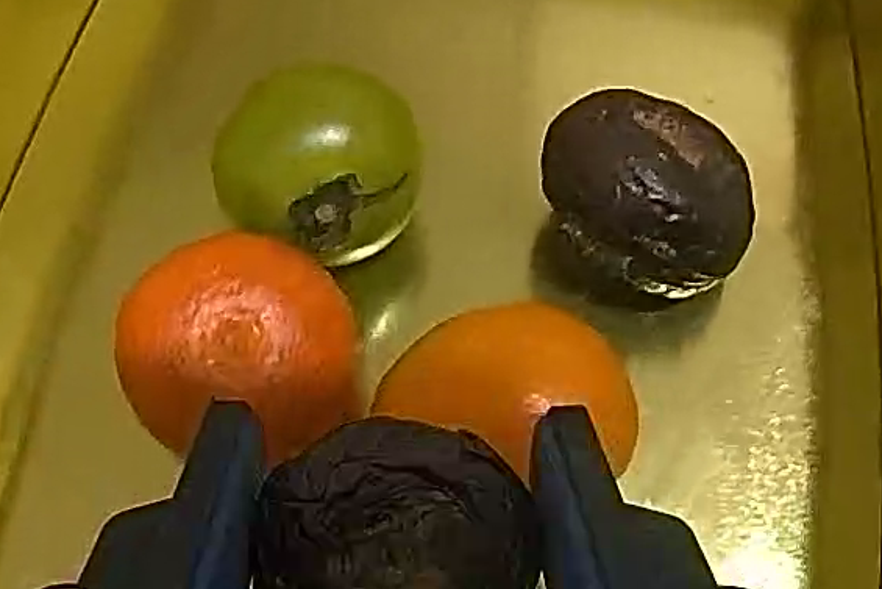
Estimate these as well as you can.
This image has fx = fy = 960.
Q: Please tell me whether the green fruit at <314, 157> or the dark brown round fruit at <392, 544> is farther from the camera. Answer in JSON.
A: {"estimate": "green fruit"}
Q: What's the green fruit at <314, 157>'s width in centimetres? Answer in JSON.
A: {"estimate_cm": 3.4}
